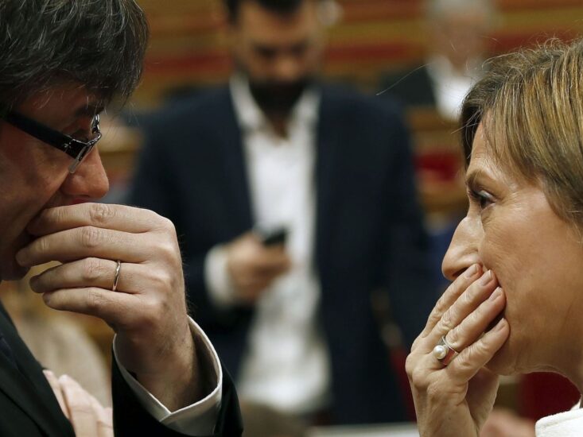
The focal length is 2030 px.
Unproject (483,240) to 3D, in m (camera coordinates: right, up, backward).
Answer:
(0.31, -0.04, -3.27)

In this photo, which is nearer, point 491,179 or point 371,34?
point 491,179

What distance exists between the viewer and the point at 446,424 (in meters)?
3.43

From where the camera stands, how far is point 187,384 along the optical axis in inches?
130

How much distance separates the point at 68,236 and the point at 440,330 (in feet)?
2.27

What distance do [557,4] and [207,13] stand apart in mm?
2887

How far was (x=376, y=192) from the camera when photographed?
7208mm

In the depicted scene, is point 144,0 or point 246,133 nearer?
point 246,133

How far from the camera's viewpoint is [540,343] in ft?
10.3

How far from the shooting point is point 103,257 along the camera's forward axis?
10.3 ft

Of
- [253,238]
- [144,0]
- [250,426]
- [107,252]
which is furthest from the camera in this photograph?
[144,0]

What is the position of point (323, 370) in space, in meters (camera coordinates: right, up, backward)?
(0.11, -0.53, -7.13)

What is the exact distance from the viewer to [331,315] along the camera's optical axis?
23.1 feet

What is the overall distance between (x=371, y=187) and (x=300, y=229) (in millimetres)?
314

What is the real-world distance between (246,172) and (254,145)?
29 centimetres

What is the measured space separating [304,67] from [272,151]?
35 cm

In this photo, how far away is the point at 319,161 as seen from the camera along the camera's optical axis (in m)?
7.33

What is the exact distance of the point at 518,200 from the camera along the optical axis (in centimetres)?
313

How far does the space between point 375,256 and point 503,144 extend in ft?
13.1

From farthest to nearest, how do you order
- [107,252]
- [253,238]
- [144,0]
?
[144,0] > [253,238] > [107,252]

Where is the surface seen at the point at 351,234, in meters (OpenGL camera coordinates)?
(0.21, -0.06, -7.12)

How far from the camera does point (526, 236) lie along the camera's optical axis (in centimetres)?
309

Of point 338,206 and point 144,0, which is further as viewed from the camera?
point 144,0
